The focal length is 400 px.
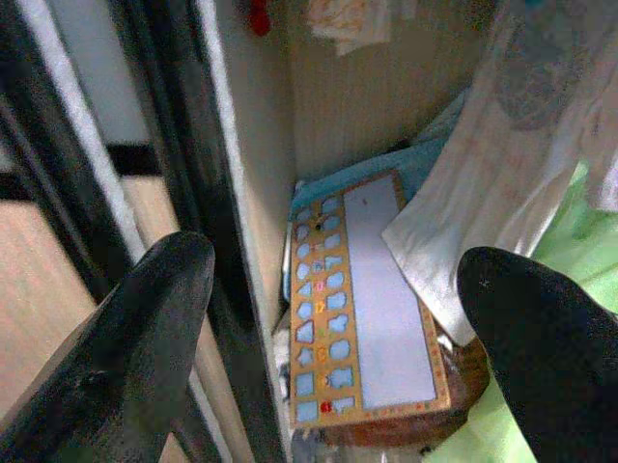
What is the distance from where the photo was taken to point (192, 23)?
17.0 cm

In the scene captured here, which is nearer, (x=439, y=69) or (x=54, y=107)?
(x=54, y=107)

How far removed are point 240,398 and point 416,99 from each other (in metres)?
0.522

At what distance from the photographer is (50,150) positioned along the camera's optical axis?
7.08 inches

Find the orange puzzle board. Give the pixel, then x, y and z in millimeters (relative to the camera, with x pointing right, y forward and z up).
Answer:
(363,309), at (71, 539, -107)

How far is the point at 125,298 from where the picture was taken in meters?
0.069

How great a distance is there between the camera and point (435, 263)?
51.2cm

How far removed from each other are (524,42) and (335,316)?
1.302ft

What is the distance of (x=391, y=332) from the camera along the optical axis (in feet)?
1.650

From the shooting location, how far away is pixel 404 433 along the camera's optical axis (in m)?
0.477

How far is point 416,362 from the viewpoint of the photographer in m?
0.468

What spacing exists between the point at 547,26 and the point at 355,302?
381 mm

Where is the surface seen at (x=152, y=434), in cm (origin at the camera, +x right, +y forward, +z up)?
(-2.8, 6.8, -3.5)

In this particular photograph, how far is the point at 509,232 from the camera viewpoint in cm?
42.0

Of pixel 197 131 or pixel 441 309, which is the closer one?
pixel 197 131

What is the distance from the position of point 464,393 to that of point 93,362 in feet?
1.547

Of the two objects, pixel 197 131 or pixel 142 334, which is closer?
pixel 142 334

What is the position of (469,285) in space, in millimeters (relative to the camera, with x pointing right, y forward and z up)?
(39, 96, -14)
